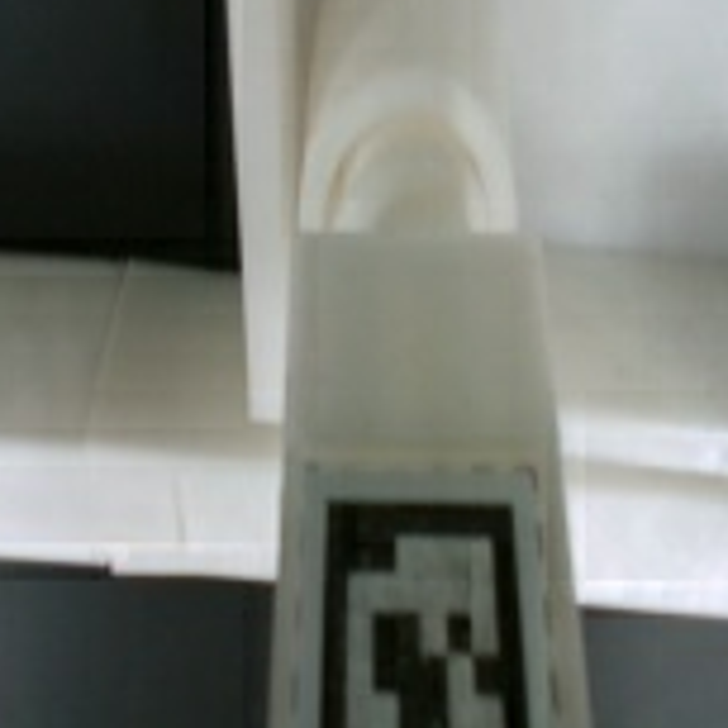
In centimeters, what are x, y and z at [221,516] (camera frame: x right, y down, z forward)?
(-2.8, 1.7, 14.5)

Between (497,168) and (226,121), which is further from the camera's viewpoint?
(226,121)

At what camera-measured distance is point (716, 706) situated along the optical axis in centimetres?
21.8

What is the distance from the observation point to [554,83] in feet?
0.437

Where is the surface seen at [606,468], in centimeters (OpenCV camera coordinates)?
(4.3, 1.1, 13.4)

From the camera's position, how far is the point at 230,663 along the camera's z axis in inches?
8.65

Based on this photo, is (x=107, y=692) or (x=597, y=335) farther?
(x=107, y=692)

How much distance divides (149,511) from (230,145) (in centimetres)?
4.3

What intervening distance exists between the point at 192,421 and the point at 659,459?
0.280 ft

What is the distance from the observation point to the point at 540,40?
0.130m

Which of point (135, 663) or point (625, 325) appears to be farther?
point (135, 663)

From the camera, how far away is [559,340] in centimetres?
13.9

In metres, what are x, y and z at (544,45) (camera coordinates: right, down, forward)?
(0.031, -0.031, 0.130)

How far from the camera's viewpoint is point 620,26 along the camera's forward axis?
5.06 inches

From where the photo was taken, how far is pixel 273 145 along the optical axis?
0.382ft

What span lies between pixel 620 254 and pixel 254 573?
8.1cm

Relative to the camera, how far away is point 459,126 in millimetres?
95

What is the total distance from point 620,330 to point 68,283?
11.0cm

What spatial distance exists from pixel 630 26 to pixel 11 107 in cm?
11.1

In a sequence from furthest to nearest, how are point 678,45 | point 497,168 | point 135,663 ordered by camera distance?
point 135,663 > point 678,45 > point 497,168

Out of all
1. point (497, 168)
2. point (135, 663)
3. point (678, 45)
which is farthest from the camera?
point (135, 663)

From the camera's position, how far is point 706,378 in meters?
0.136
